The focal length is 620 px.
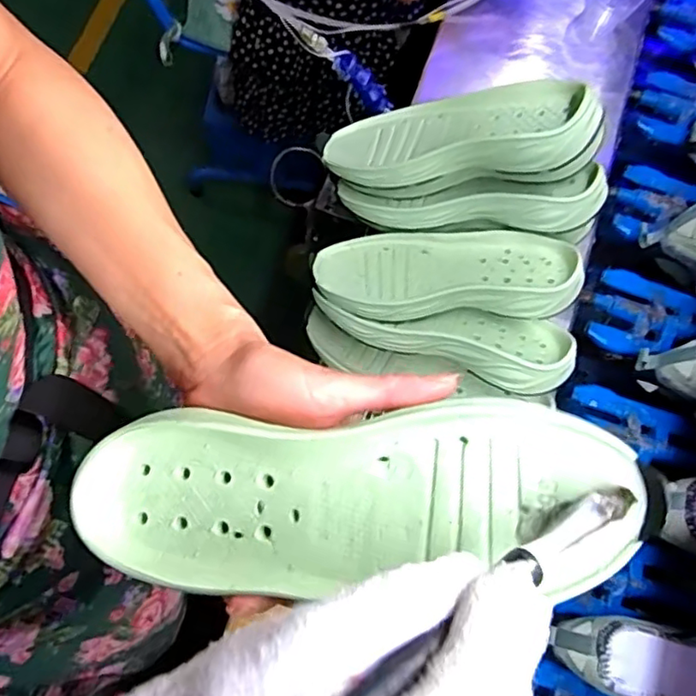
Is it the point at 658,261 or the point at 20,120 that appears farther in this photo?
the point at 658,261

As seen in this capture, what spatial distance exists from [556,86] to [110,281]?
1.300 ft

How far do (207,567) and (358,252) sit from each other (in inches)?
14.42

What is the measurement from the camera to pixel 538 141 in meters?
0.498

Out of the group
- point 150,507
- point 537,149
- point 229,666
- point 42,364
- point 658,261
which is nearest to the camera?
point 229,666

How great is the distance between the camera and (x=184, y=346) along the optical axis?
315 mm

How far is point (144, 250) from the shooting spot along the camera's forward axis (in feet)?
1.056

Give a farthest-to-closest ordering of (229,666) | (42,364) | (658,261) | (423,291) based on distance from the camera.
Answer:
(658,261), (423,291), (42,364), (229,666)

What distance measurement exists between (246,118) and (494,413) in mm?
871

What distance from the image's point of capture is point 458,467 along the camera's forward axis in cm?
27.5

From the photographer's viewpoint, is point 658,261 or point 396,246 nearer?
point 396,246

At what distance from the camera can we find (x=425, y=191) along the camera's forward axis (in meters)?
0.573

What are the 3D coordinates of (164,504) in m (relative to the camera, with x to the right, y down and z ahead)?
(-0.086, 0.073, 0.291)

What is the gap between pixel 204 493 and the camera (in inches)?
11.35

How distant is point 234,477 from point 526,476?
5.12 inches

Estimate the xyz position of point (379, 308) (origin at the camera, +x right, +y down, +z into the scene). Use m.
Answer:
(0.028, -0.035, 0.555)

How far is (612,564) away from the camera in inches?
9.95

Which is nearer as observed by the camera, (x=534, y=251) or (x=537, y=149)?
(x=537, y=149)

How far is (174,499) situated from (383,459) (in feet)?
0.327

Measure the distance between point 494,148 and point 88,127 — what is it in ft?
1.040

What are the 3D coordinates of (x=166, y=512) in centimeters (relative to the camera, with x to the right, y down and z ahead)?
(-8.5, 7.7, 29.0)

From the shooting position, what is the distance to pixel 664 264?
68.9 cm

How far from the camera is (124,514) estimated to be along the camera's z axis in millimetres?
290
